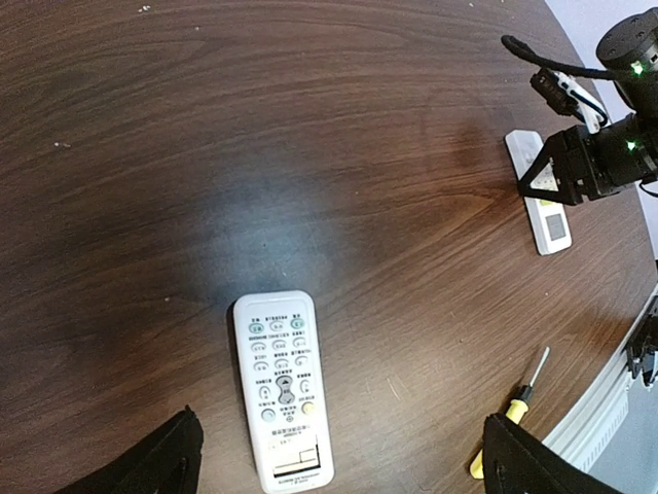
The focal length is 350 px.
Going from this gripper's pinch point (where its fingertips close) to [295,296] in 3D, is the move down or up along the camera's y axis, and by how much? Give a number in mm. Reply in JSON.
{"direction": "up", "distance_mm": 29}

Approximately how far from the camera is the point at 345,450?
8.81 inches

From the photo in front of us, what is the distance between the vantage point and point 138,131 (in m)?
0.203

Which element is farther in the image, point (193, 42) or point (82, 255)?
point (193, 42)

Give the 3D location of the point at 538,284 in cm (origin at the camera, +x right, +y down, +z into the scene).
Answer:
(21.0, 2.8, 32.2)

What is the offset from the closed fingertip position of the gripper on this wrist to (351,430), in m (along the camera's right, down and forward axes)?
(0.008, 0.071, 0.134)

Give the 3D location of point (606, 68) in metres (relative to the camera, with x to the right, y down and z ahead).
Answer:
(0.193, -0.136, 0.171)

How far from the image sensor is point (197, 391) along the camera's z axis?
19.5 cm

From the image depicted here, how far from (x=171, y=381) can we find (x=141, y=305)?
51 millimetres

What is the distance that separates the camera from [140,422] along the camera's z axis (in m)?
0.178

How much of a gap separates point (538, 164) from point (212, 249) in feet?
0.991

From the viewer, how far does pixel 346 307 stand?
24.0 cm

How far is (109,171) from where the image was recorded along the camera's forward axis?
19.2cm

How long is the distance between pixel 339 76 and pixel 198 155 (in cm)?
13.8

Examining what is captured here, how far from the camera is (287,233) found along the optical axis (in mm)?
232

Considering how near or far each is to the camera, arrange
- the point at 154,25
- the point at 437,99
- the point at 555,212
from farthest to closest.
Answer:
the point at 555,212, the point at 437,99, the point at 154,25

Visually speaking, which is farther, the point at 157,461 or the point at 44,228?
the point at 44,228

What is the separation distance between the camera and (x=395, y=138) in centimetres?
27.8

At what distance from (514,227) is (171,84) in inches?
13.14

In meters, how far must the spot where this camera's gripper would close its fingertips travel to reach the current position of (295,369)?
0.110

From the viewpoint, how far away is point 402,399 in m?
0.246

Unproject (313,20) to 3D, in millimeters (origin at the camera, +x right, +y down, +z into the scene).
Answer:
(-23, -219, 269)

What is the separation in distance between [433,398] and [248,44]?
0.325 m

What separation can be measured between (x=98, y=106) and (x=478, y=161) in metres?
0.334

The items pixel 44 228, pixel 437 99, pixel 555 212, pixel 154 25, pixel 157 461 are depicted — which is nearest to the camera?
pixel 157 461

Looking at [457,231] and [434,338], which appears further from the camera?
[457,231]

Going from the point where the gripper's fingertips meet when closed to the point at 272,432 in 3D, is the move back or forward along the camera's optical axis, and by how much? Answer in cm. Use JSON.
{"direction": "forward", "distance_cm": 9.5}
